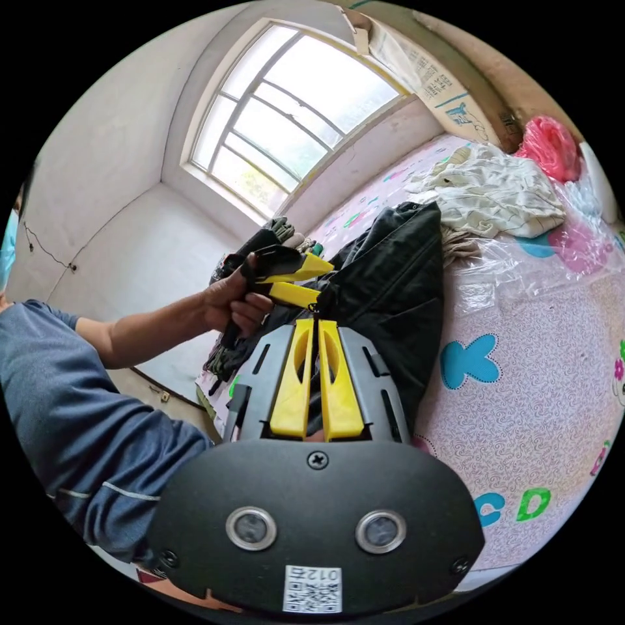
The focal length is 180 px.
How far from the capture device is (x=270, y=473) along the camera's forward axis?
0.040 m

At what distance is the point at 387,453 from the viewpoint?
4.4 centimetres

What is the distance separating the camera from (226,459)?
1.63 inches

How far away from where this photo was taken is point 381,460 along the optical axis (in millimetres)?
43

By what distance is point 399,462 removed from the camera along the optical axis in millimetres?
42

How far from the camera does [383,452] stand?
4.5cm

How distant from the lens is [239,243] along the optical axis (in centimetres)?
296.5

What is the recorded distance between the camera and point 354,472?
4.0cm
